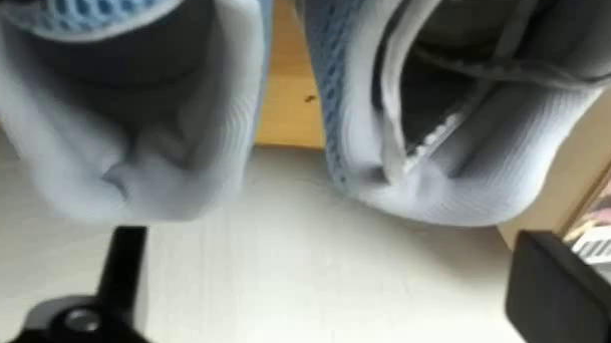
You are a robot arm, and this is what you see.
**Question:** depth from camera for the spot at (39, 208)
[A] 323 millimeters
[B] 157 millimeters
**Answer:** A

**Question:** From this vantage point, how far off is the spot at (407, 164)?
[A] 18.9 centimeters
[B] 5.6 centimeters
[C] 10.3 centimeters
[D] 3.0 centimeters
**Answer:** A

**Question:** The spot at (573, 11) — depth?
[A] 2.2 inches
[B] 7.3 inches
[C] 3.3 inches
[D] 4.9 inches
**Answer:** B

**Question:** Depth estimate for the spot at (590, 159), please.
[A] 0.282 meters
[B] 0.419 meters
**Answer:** A

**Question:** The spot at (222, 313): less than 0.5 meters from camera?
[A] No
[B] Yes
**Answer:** B

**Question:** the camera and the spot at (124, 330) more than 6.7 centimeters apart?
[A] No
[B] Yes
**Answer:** B

